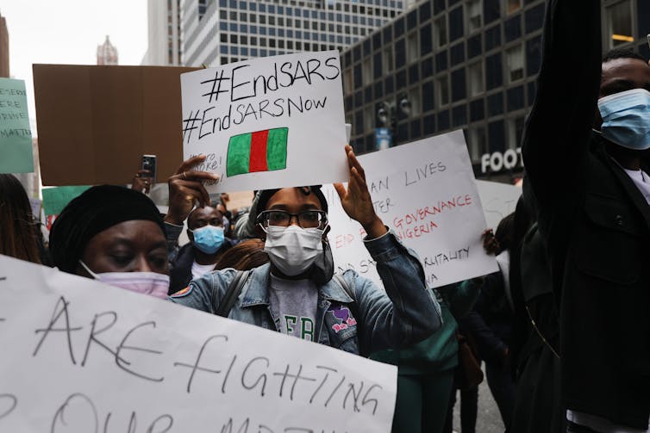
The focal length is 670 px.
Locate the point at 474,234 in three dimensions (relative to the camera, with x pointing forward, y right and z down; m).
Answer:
(3.38, 0.76, 0.09)

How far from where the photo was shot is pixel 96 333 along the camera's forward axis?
131cm

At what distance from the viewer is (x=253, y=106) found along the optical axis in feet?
7.99

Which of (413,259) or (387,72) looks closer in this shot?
(413,259)

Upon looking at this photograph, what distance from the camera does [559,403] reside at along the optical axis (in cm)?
222

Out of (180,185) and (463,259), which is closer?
(180,185)

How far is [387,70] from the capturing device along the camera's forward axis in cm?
4950

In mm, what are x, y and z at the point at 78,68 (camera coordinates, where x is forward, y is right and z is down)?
(2652, -980, -589)

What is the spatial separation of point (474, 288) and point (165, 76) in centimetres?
230

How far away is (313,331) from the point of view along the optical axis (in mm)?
2320

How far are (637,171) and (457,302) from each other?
2.11 meters

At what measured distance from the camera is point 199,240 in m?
5.13

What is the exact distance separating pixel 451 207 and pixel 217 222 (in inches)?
97.3

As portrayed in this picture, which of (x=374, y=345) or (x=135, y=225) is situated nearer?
(x=135, y=225)

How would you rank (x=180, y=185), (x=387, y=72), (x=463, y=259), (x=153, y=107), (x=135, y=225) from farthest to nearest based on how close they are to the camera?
(x=387, y=72) → (x=463, y=259) → (x=153, y=107) → (x=180, y=185) → (x=135, y=225)

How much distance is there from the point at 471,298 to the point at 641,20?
28.1 m

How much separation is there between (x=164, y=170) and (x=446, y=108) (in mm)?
40250

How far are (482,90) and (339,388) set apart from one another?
39007 millimetres

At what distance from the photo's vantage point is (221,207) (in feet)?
22.5

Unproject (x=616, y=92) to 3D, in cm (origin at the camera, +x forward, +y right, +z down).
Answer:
(209, 91, -39)

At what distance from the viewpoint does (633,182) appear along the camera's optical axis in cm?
202

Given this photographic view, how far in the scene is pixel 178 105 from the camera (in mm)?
2770

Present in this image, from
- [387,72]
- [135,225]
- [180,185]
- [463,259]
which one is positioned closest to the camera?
[135,225]
